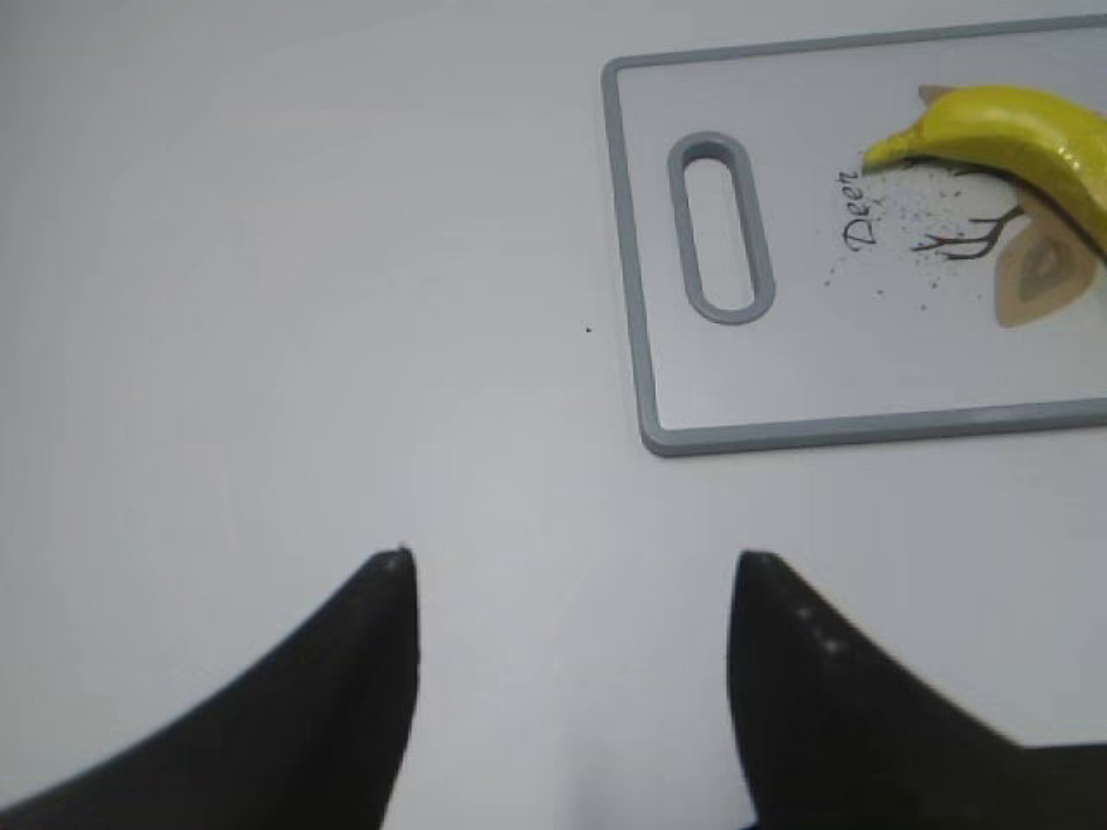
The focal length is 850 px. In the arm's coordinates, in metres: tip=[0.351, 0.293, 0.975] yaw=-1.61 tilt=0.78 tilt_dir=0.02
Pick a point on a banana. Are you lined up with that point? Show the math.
Banana: pixel (1031, 134)
Spot straight below the gripper: (594, 719)
Gap right in the picture ~ 0.199 m
Gap up in the picture ~ 0.249 m
Picture right, in the arm's axes = (cos(yaw), sin(yaw)) = (cos(-1.61), sin(-1.61)) = (-0.039, -0.999)
Picture up, in the arm's axes = (-sin(yaw), cos(yaw)) = (0.999, -0.039)
Move = gap right * picture right + gap up * picture up = 0.199 * (-0.039, -0.999) + 0.249 * (0.999, -0.039) = (0.241, -0.209) m
Goal = tip + move = (0.351, 0.293) + (0.241, -0.209) = (0.592, 0.084) m
Length of the move = sqrt(0.241**2 + (-0.209)**2) = 0.319 m
Lined up (within 0.02 m)? 0.319 >= 0.02, so no
